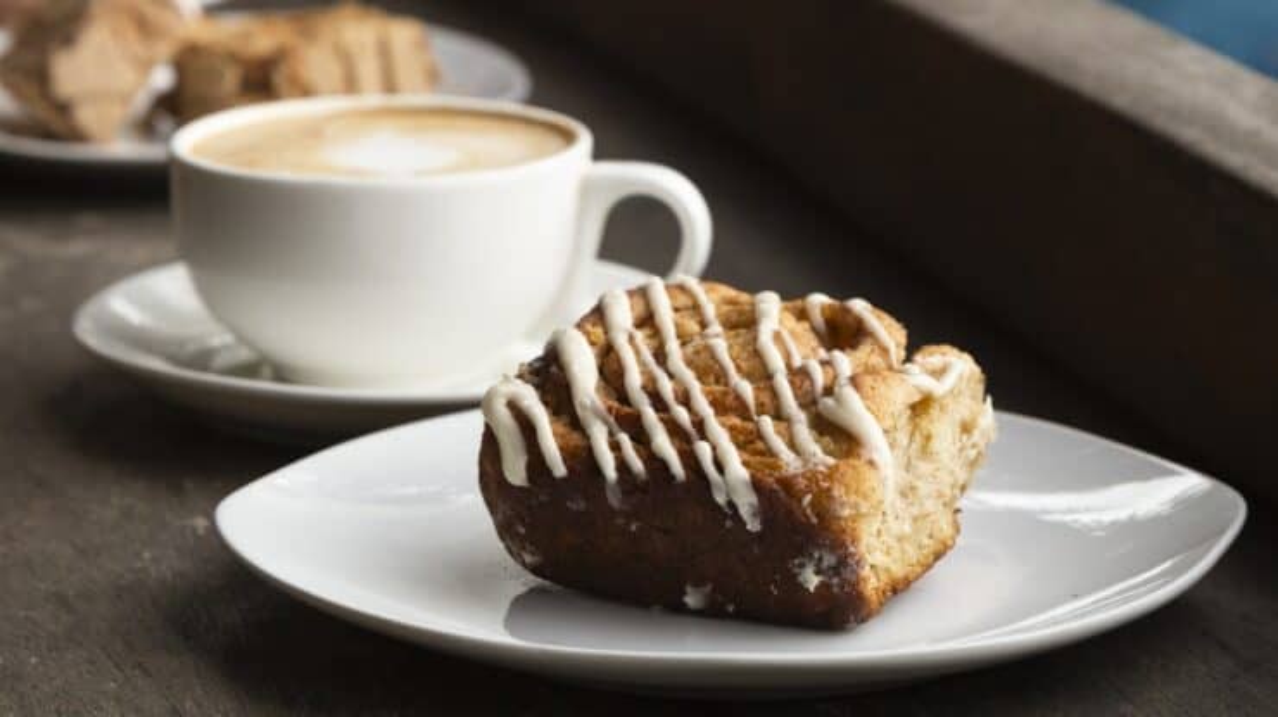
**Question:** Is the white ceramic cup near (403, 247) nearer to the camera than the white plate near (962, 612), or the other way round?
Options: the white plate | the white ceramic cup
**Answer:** the white plate

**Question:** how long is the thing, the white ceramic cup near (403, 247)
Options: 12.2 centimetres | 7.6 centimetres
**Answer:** 12.2 centimetres

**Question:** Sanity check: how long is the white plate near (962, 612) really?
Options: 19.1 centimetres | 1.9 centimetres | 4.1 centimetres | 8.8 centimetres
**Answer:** 19.1 centimetres

